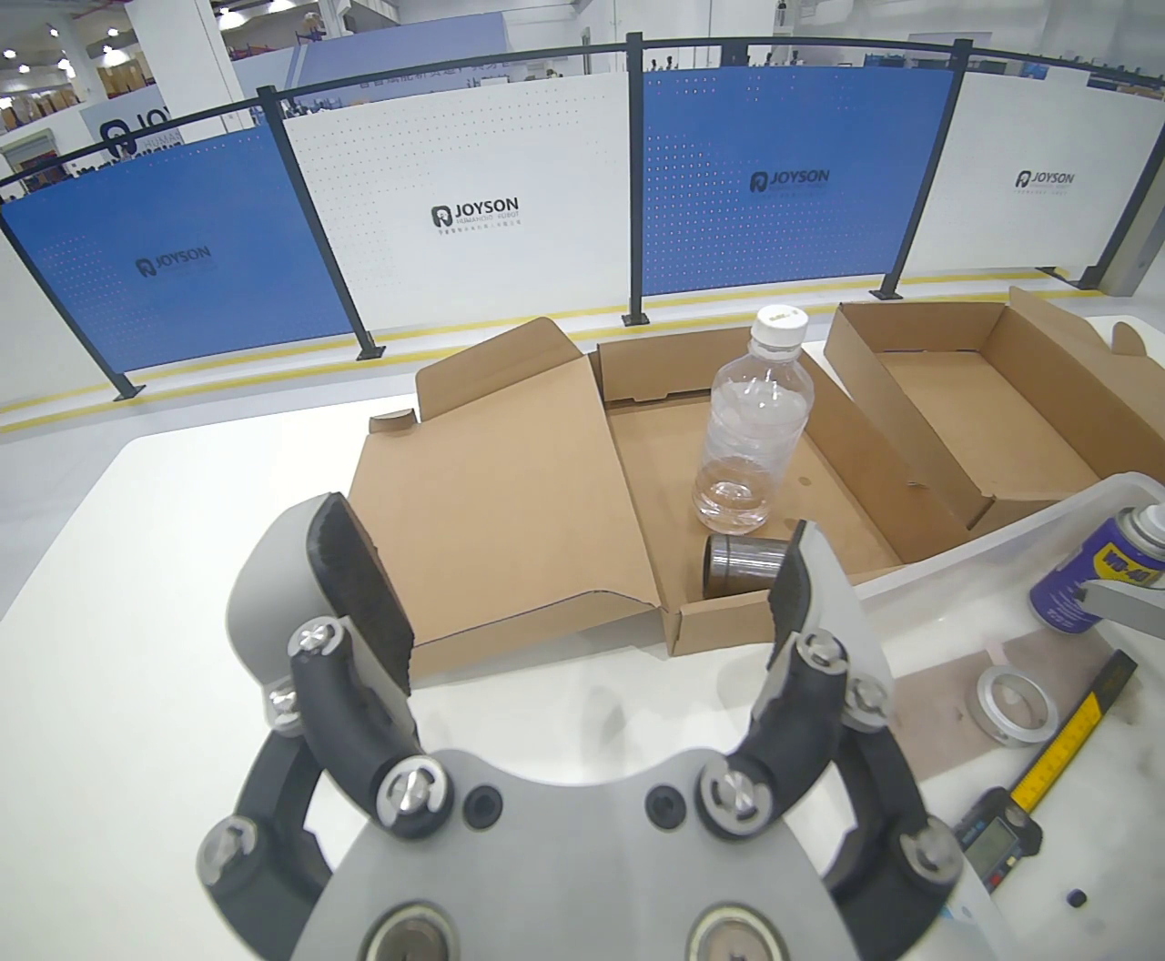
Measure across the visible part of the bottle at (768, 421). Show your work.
Physical span: about 6.1 cm
Opposite edges: (710, 411), (805, 428)
Span in the image = sqrt((805 - 710)^2 + (428 - 411)^2) = 97 px
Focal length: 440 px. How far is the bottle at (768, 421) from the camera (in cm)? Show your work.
Distance = focal length * physical span / span in the image = 440 * 6.1 / 97 = 27.7 cm
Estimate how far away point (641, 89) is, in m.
1.663
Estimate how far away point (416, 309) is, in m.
2.222
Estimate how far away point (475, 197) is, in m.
1.886
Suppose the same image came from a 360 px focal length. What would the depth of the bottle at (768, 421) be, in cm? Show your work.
Distance = focal length * physical span / span in the image = 360 * 6.1 / 97 = 22.6 cm
